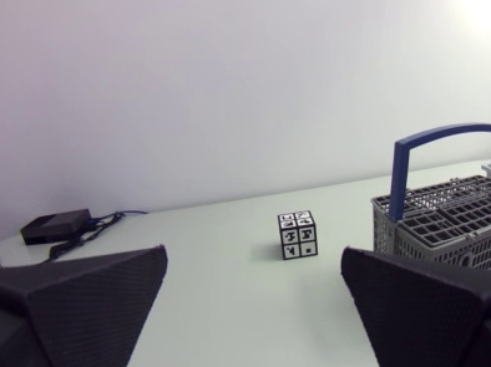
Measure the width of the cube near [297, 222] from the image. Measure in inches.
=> 2.3 inches.
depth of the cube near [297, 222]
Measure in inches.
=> 18.4 inches.
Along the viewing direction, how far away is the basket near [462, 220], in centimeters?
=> 25.6 centimeters.
